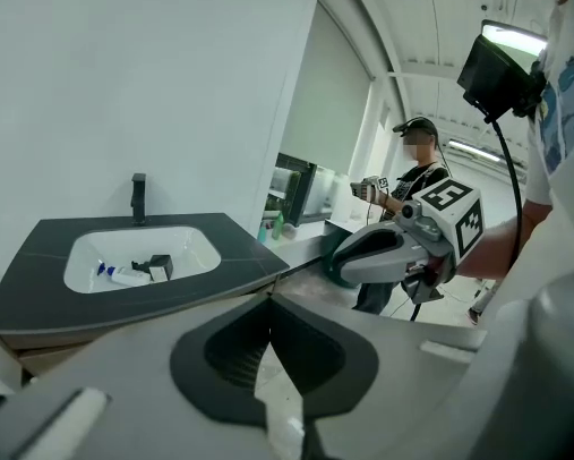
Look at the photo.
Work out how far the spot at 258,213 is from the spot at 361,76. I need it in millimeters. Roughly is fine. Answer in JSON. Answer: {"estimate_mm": 1983}
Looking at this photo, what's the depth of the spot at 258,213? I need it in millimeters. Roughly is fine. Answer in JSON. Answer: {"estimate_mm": 1033}
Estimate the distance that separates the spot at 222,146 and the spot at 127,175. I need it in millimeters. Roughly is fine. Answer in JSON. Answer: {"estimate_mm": 411}
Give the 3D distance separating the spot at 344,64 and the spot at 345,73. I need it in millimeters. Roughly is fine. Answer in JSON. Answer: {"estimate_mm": 91}
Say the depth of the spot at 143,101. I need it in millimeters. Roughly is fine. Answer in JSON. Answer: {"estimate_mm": 367}
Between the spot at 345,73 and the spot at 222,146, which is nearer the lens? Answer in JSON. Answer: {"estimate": "spot at 222,146"}
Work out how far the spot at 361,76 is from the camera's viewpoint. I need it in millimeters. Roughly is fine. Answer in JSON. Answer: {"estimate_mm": 1441}
